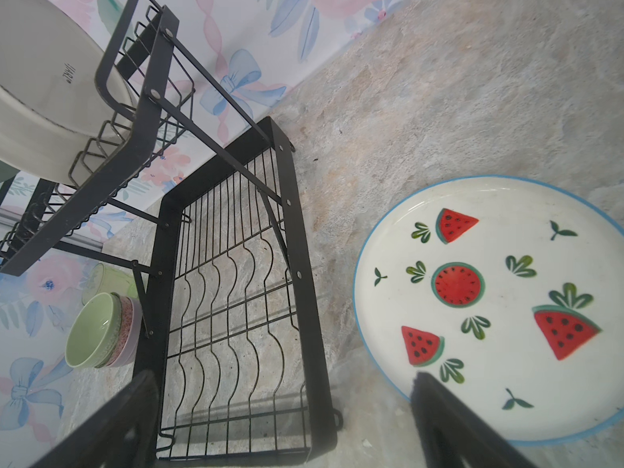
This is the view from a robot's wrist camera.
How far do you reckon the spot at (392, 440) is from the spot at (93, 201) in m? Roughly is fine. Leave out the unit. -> 0.32
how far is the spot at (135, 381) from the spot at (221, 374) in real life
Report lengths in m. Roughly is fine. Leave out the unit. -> 0.31
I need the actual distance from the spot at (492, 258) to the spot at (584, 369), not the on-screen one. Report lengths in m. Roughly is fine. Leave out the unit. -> 0.09
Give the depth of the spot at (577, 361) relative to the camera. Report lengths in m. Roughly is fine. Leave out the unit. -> 0.21
